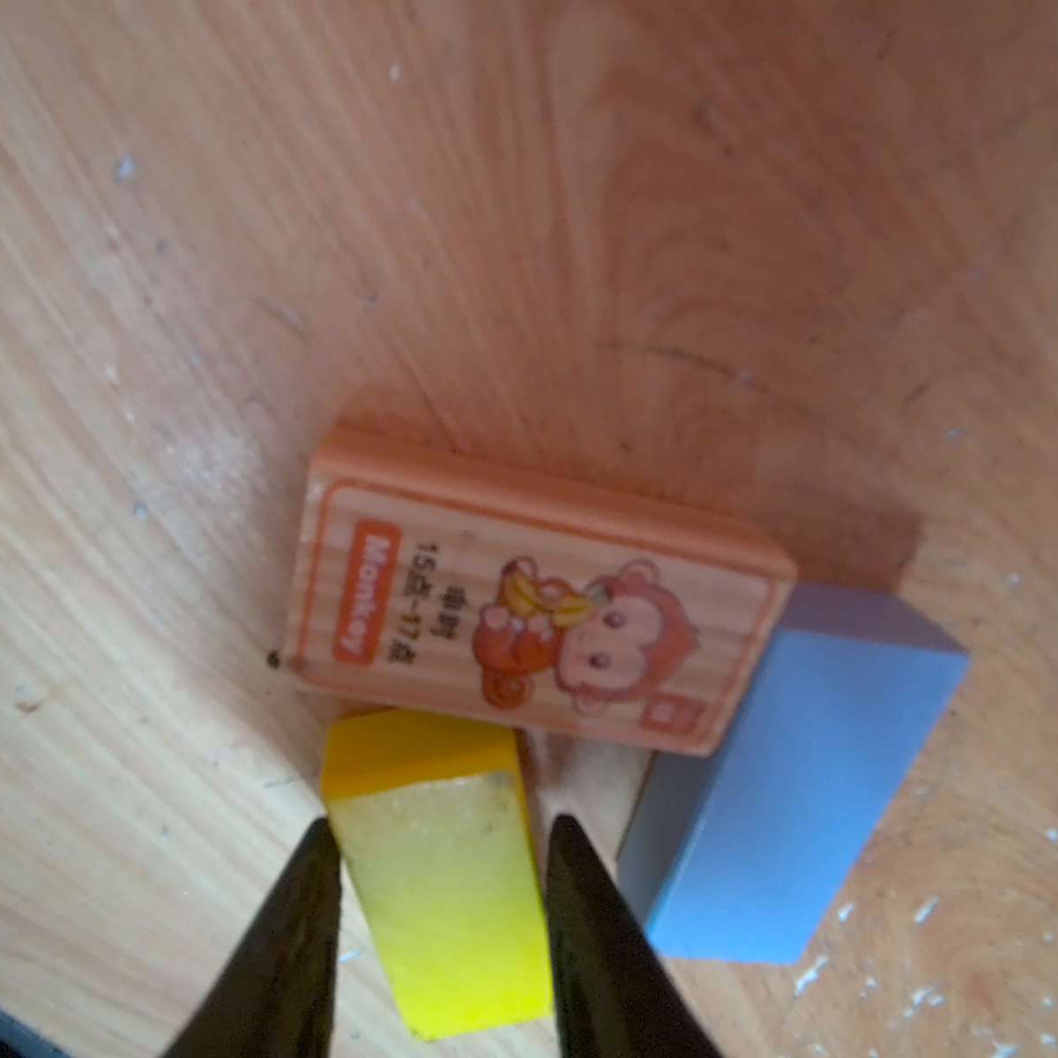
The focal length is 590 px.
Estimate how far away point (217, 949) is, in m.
0.114
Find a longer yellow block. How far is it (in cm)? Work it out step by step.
Pixel: (422, 787)
Edges: (354, 884), (531, 855)
Apparent size = sqrt((531 - 354)^2 + (884 - 855)^2) = 179 px
True size: about 2.7 cm
Distance from the camera = focal length * true size / apparent size = 590 * 2.7 / 179 = 8.9 cm
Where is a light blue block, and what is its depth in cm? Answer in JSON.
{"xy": [751, 824], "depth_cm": 8.8}
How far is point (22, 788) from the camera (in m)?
0.098
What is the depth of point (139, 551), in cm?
8.3
